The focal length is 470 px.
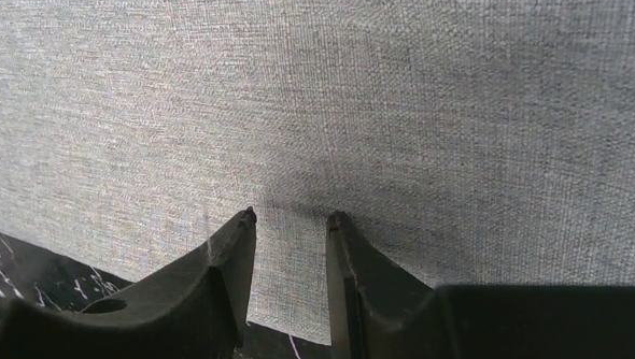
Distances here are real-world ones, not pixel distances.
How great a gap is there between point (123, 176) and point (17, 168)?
3.13 inches

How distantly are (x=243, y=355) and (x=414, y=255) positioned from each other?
0.424 ft

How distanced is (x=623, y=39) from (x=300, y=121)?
8.2 cm

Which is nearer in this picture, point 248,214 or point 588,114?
point 588,114

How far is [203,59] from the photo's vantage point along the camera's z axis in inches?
5.62

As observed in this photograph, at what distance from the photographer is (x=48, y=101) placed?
0.193m

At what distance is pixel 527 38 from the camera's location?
3.87 inches

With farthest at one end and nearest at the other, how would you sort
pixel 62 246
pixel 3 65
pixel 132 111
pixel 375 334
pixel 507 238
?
pixel 62 246, pixel 3 65, pixel 132 111, pixel 507 238, pixel 375 334

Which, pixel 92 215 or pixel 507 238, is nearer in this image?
pixel 507 238

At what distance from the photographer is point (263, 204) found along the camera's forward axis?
0.538ft

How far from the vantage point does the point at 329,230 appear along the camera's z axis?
14.3 cm

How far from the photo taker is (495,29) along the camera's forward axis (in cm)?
10.0

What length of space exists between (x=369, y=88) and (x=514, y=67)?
0.118ft

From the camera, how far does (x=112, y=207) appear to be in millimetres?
211

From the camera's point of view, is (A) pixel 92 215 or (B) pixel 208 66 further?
(A) pixel 92 215

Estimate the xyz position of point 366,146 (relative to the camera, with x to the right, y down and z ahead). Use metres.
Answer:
(0.014, -0.009, 0.133)

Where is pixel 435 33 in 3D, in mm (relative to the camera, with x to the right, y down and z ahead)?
(27, -34, 107)

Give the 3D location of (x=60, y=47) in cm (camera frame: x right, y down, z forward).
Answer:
(-9.7, -5.0, 17.2)

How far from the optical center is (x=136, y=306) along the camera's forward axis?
7.4 cm

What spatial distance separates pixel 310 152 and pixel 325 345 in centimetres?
9.5

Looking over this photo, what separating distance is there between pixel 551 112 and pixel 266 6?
0.075 m

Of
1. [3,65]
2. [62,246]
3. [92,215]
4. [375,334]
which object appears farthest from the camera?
[62,246]

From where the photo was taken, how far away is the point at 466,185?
4.88 inches
